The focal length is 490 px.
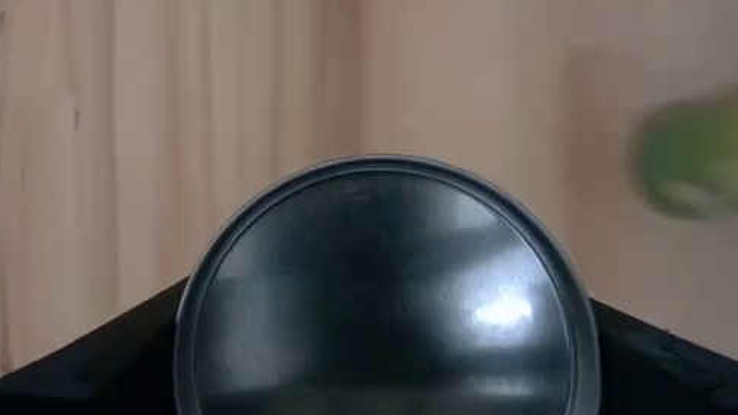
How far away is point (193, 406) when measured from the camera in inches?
3.07

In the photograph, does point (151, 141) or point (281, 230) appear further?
point (151, 141)

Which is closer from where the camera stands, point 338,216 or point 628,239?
point 338,216

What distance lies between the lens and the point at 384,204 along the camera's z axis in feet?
0.28

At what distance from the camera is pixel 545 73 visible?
28.5 centimetres

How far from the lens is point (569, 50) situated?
0.28 metres

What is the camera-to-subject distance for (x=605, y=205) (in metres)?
0.28

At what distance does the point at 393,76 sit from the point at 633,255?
169mm

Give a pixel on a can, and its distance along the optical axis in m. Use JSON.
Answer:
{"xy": [385, 322], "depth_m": 0.083}

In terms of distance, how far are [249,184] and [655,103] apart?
0.23 metres

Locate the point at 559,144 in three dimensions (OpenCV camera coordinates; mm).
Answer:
(107, -36, 285)

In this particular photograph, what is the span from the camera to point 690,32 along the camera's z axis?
28.8 centimetres

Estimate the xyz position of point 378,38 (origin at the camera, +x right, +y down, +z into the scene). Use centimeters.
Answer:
(0.5, -9.6, 28.1)

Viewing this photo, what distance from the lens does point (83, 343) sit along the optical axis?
0.07m

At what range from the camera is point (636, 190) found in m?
0.29

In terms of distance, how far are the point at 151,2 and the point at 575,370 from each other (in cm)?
29.2

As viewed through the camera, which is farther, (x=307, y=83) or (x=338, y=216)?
(x=307, y=83)
